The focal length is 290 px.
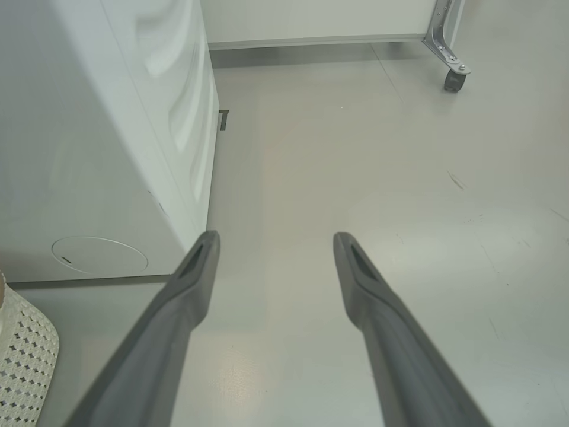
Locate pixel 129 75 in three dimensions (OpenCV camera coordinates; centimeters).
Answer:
(-11.9, -10.6, 21.5)

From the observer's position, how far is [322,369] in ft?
1.132

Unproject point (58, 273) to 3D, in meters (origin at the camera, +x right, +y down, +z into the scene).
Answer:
(-0.292, 0.078, 0.355)

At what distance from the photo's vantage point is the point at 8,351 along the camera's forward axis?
10.03 inches

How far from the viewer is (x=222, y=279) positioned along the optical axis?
411 mm

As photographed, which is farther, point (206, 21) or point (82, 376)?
point (206, 21)

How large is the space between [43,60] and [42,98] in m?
0.027

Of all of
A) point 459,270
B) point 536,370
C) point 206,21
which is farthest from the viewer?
point 206,21

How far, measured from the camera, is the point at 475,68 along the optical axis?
2.611ft

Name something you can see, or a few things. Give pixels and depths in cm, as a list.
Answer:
- white washing machine [64, 149]: 20.5 cm
- caster [454, 80]: 70.5 cm
- basket [22, 350]: 27.4 cm

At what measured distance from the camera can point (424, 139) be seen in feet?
1.997

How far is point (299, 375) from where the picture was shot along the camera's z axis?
1.115ft

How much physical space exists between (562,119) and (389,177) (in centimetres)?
45.9

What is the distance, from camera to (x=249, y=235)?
459 mm

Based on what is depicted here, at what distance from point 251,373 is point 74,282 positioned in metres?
0.285

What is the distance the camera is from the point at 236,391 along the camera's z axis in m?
0.327

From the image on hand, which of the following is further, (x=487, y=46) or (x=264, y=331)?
(x=487, y=46)

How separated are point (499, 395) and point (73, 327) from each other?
521mm
